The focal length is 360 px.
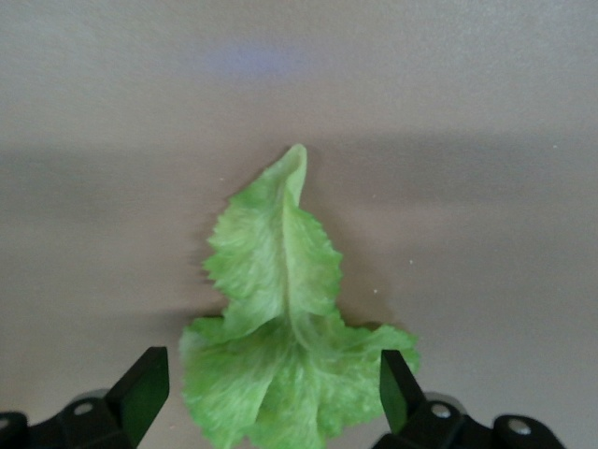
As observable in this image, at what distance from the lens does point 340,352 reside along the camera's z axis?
0.552 feet

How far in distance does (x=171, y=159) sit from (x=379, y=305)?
0.125 meters

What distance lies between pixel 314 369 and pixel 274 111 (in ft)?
0.426

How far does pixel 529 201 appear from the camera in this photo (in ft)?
0.578

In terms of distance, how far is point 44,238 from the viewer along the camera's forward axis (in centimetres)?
16.1

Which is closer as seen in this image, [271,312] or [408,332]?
[271,312]

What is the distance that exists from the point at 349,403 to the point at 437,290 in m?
0.080

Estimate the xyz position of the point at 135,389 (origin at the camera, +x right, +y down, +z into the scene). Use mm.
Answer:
(-56, 55, 120)

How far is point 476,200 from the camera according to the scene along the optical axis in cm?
17.3

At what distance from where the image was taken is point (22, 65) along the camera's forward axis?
0.450ft

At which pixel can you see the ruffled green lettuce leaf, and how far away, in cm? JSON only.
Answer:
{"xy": [279, 327], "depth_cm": 17.8}

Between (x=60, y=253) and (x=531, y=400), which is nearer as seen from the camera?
(x=60, y=253)

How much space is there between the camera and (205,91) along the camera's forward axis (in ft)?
0.479

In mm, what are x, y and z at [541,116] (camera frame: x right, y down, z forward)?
(109, -50, 162)

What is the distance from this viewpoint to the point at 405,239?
177 millimetres

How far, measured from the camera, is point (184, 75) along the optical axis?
143mm

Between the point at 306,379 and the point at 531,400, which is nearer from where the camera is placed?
the point at 306,379

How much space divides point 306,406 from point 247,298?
74 mm
